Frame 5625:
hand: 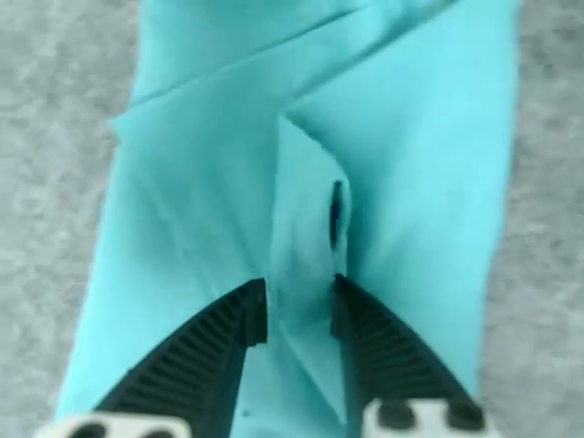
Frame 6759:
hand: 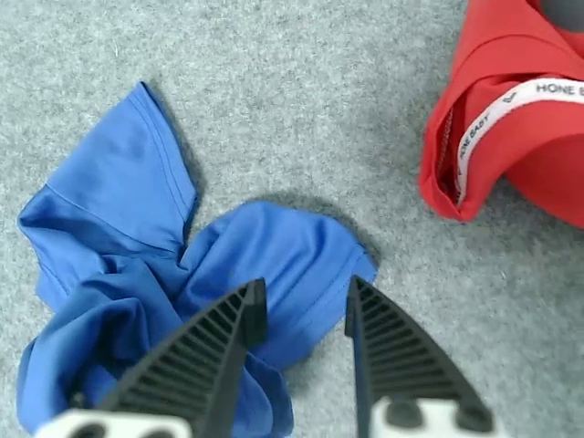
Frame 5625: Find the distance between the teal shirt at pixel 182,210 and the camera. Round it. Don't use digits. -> fourteen centimetres
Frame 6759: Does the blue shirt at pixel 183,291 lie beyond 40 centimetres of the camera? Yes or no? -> no
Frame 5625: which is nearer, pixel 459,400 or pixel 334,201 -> pixel 459,400
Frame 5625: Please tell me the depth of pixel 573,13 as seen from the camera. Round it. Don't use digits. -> twelve centimetres
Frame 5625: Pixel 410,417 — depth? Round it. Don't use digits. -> seven centimetres
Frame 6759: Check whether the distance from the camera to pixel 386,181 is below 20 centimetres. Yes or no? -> no
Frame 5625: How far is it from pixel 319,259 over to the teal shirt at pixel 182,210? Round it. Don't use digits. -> five centimetres
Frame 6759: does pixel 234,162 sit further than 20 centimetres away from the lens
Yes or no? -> yes
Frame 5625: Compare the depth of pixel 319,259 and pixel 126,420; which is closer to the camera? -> pixel 126,420
